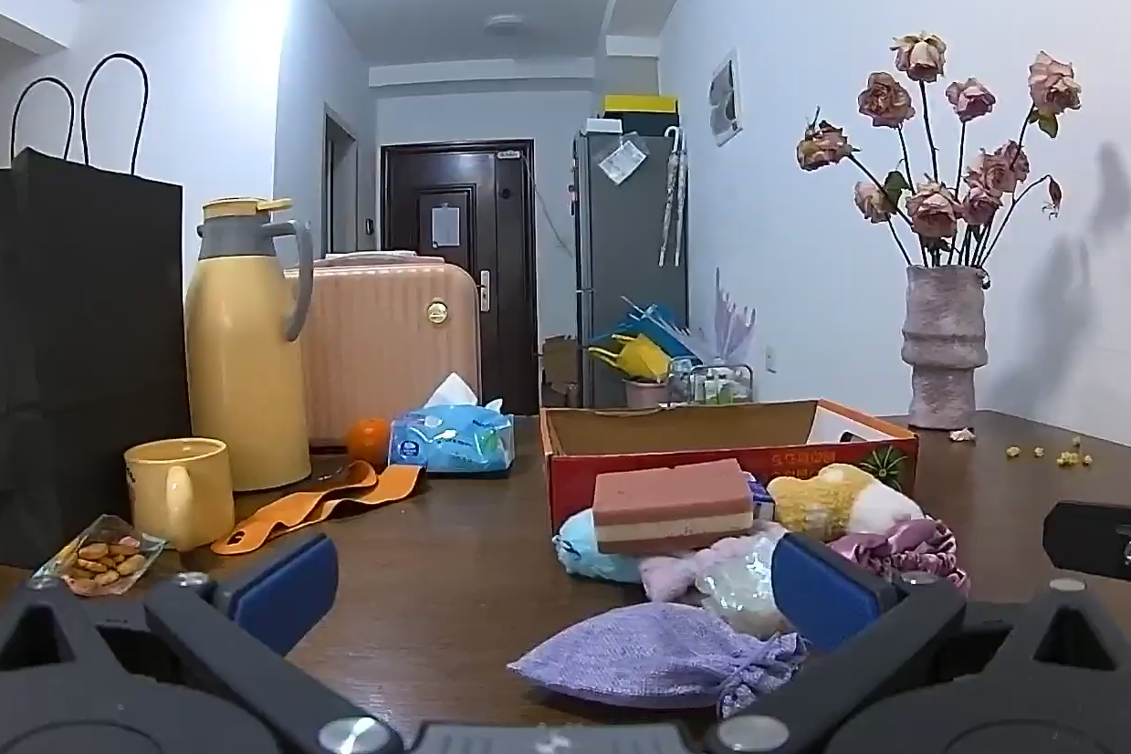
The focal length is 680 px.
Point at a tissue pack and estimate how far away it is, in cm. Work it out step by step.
Pixel: (455, 440)
Opposite edges: (390, 440), (513, 440)
Span in the image = 513 − 390 = 123 px
Real span ≈ 13.5 cm
Distance = focal length × real span ÷ span in the image = 680 × 13.5 ÷ 123 = 74.6 cm
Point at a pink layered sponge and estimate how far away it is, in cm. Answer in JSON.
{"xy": [671, 509], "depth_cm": 40.5}
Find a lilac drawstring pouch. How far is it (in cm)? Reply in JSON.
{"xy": [643, 655], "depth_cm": 28.9}
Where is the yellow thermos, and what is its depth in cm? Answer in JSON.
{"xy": [246, 345], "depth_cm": 64.9}
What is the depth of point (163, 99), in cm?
275.1
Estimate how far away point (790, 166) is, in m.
2.00
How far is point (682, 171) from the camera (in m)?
3.37
